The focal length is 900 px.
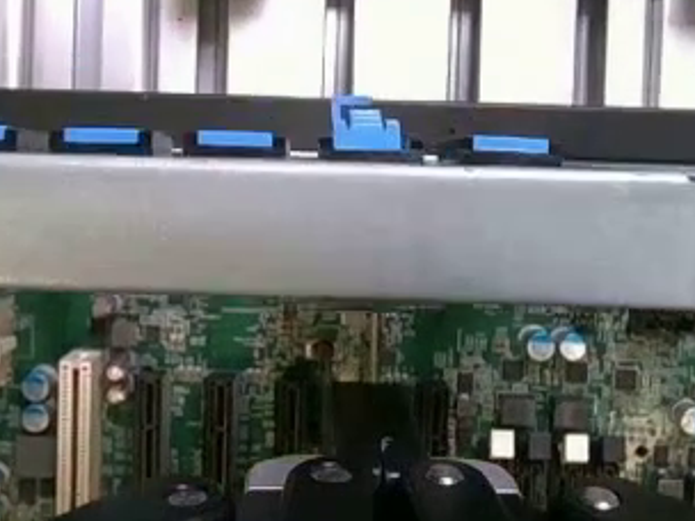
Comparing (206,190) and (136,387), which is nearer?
(206,190)

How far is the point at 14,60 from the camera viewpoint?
0.894ft

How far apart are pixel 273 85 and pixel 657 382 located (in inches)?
5.72

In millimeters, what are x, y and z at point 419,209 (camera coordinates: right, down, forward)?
(9, -7, 112)

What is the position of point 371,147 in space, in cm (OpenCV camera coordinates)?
(0.4, -1.7, 13.7)

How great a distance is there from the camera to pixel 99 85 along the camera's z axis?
0.275 m

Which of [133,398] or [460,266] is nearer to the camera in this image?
[460,266]

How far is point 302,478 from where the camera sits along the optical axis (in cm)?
11.8

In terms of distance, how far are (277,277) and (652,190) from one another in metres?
0.048

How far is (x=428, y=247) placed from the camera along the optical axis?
0.113m

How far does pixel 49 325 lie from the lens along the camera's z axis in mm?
266

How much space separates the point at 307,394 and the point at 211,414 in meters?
0.028

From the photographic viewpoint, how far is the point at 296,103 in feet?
0.867

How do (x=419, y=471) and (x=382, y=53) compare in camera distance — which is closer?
(x=419, y=471)

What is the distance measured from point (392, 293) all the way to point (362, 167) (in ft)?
0.053

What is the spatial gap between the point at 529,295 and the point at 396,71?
17.7 centimetres

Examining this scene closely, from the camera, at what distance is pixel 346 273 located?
0.370 ft

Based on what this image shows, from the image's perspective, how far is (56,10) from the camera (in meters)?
0.272

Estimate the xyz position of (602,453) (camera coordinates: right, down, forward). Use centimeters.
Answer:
(7.0, 5.3, 25.9)

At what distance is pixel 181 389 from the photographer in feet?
0.883

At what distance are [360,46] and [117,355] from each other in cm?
11.9
